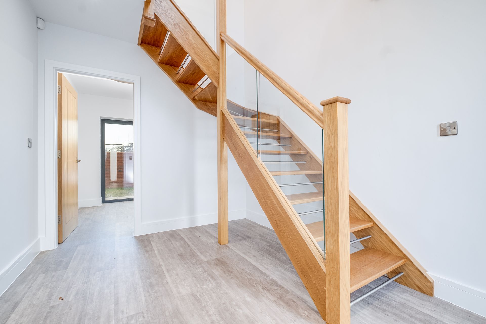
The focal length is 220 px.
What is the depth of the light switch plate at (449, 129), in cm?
144.5
